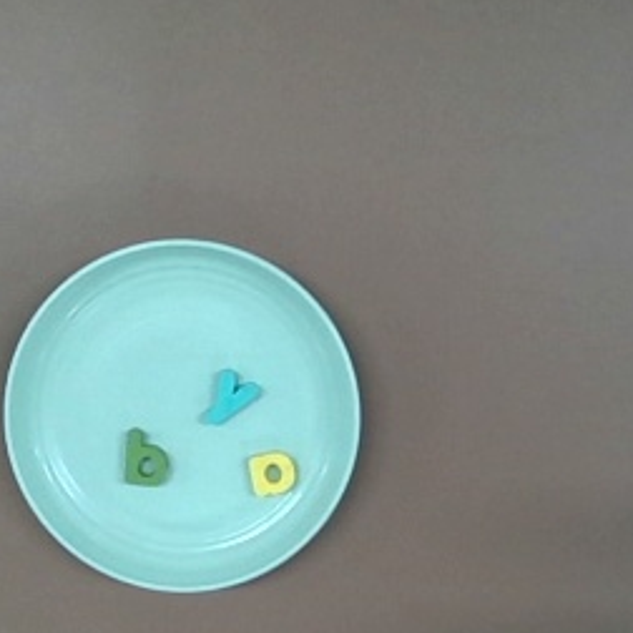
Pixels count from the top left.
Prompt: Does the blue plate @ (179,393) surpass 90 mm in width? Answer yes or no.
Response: Yes

